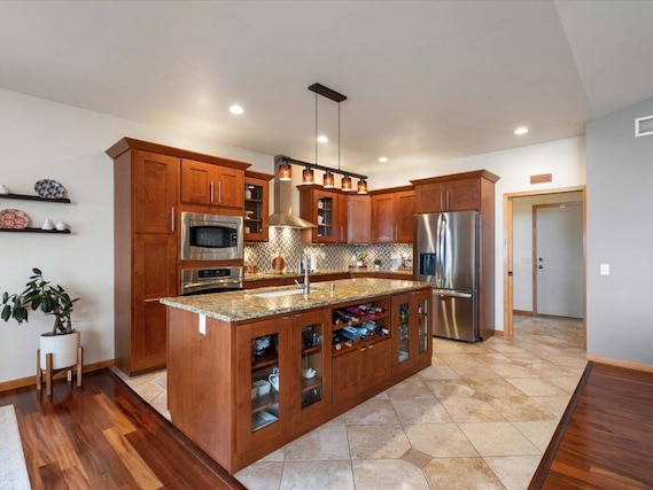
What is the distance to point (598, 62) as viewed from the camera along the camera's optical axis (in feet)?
8.71

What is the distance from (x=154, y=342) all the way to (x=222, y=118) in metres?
2.52

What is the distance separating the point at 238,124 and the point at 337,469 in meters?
3.57

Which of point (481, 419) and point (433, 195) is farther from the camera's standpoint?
point (433, 195)

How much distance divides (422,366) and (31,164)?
440cm

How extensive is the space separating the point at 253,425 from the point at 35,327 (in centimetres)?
275

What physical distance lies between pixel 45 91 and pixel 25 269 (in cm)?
168

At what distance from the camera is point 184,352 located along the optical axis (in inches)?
91.2

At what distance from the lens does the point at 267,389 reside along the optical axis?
222cm

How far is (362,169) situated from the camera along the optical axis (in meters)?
6.38

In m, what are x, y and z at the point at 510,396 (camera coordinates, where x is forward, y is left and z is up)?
(2.94, -1.63, -1.34)

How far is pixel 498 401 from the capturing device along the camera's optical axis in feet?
9.38

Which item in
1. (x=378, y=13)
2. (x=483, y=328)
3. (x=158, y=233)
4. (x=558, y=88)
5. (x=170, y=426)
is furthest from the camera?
(x=483, y=328)

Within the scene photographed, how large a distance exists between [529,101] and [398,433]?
130 inches

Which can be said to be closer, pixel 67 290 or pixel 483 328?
pixel 67 290

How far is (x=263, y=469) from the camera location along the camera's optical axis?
2011 mm

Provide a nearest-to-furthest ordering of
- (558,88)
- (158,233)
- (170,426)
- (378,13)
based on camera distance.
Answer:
1. (378,13)
2. (170,426)
3. (558,88)
4. (158,233)

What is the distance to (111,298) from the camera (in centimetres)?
385

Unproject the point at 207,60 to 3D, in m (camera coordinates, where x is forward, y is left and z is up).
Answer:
(2.65, 0.91, 1.42)

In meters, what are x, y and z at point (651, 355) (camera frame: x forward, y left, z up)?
(3.41, -3.38, -1.15)

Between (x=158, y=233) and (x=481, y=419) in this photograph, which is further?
(x=158, y=233)

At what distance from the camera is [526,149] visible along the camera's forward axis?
479 centimetres

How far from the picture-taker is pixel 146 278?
11.7ft
